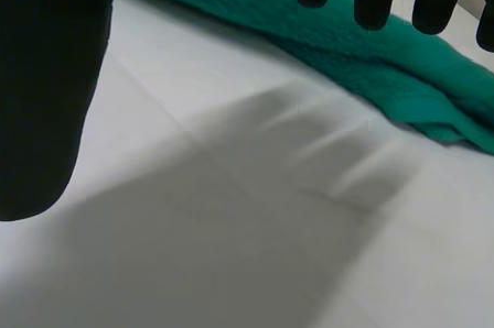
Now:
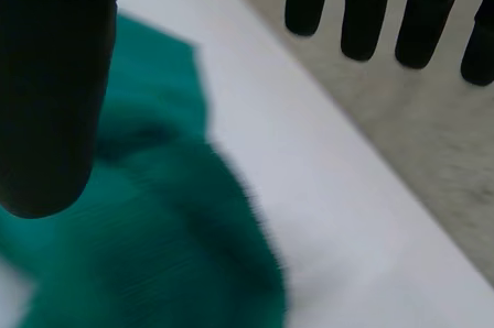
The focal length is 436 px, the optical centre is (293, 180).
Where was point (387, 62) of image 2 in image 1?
out of view
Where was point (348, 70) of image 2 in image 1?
out of view
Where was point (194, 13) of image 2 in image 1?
out of view
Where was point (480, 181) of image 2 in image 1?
out of view
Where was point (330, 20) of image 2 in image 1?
out of view
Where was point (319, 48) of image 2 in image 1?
out of view
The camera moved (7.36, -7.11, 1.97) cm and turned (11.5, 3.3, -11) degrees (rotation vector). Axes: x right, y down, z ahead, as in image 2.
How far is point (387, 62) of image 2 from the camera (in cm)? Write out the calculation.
Match in image 1: out of view, so can't triangulate
Depth ≈ 61.8 cm
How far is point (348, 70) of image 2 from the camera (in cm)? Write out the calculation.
Match in image 1: out of view, so can't triangulate
Depth ≈ 65.4 cm
